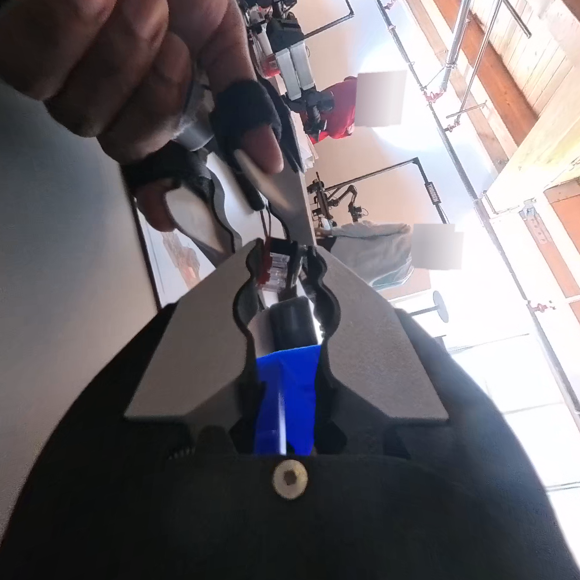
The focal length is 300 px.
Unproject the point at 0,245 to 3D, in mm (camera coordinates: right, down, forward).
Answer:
(-113, -18, 116)

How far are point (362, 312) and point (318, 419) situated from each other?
245 millimetres

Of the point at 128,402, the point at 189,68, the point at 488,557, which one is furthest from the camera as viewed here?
the point at 189,68

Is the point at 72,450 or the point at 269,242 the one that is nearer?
the point at 72,450

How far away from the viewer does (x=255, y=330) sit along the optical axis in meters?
0.358

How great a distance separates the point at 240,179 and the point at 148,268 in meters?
0.312

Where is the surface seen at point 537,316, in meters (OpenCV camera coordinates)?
(2.806, 0.290, 3.378)

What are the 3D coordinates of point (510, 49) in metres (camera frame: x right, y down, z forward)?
(2.557, -2.792, 3.291)

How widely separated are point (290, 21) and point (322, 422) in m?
1.334

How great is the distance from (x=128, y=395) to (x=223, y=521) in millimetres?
36

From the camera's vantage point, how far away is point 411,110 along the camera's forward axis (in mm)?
4161

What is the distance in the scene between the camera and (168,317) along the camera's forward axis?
9.0cm

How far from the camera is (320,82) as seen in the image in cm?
411.5

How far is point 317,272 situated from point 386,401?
6.0 centimetres

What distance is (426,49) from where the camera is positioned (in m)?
4.161

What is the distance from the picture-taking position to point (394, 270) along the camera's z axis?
1845 mm

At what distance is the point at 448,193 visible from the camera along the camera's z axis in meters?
3.864

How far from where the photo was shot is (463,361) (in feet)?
12.021

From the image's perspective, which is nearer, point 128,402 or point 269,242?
point 128,402

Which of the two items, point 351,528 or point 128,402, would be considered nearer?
point 351,528

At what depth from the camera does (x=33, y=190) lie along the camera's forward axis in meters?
0.135

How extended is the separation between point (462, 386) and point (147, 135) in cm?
14.5

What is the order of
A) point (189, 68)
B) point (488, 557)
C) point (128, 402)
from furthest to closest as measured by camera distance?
point (189, 68) → point (128, 402) → point (488, 557)
